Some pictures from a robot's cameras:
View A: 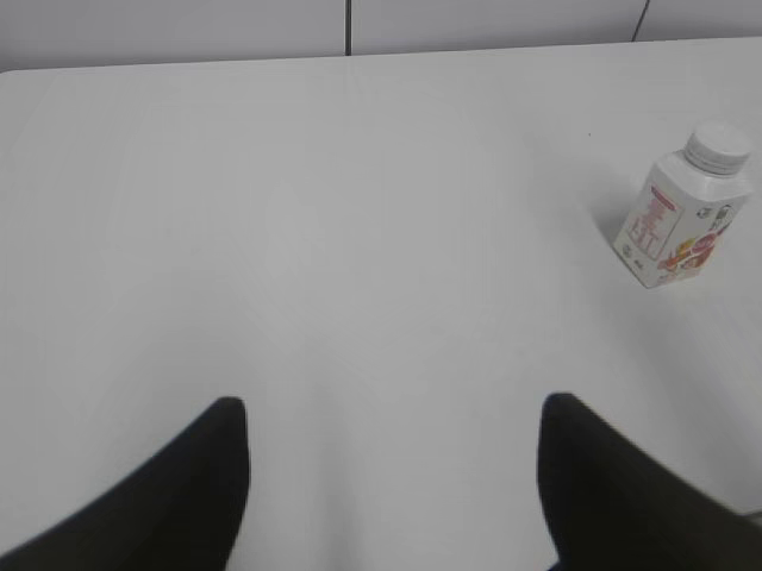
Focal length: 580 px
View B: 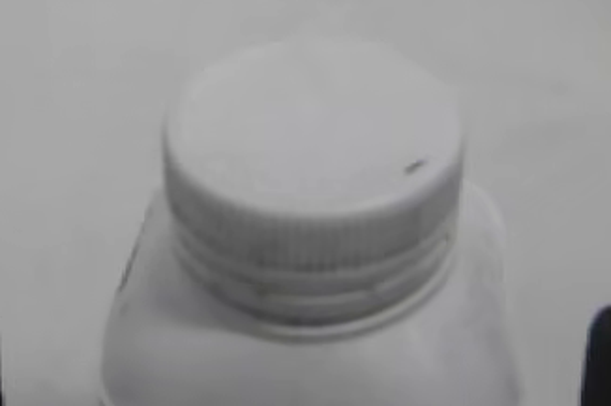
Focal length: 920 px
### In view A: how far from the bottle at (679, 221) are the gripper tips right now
387 mm.

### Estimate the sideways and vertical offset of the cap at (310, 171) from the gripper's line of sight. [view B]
Right: 2 mm, up: 29 mm.

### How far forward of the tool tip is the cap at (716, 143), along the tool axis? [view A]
318 mm.

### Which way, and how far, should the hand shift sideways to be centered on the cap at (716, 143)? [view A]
Right: 230 mm.

